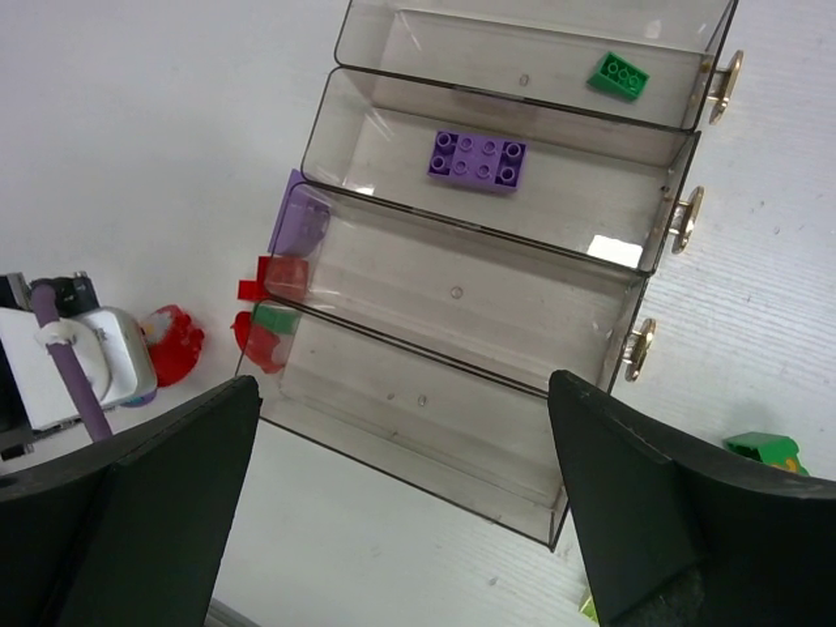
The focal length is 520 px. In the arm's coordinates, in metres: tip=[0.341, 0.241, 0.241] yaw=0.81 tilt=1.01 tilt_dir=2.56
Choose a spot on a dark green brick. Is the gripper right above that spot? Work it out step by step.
Dark green brick: at (617, 75)
Where the gripper would land: (500, 379)
Error right in the image ≈ 0.085 m
Error up in the image ≈ 0.197 m
Image right, in the arm's axes = (cos(yaw), sin(yaw)) = (cos(0.81), sin(0.81)) = (0.689, 0.724)
Image up, in the arm's axes = (-sin(yaw), cos(yaw)) = (-0.724, 0.689)
Move = error right × image right + error up × image up = 0.085 × (0.689, 0.724) + 0.197 × (-0.724, 0.689) = (-0.084, 0.197) m
Target = tip + move = (0.341, 0.241) + (-0.084, 0.197) = (0.257, 0.438) m
Distance to move = √((-0.084)² + 0.197²) = 0.214 m
Lined up (within 0.02 m)? 0.214 ≥ 0.02, so no
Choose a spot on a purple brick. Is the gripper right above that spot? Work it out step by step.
Purple brick: at (478, 161)
Where the gripper would land: (500, 379)
Error right in the image ≈ -0.007 m
Error up in the image ≈ 0.147 m
Image right, in the arm's axes = (cos(yaw), sin(yaw)) = (cos(0.81), sin(0.81)) = (0.689, 0.724)
Image up, in the arm's axes = (-sin(yaw), cos(yaw)) = (-0.724, 0.689)
Move = error right × image right + error up × image up = -0.007 × (0.689, 0.724) + 0.147 × (-0.724, 0.689) = (-0.111, 0.096) m
Target = tip + move = (0.341, 0.241) + (-0.111, 0.096) = (0.230, 0.337) m
Distance to move = √((-0.111)² + 0.096²) = 0.147 m
Lined up (within 0.02 m)? 0.147 ≥ 0.02, so no
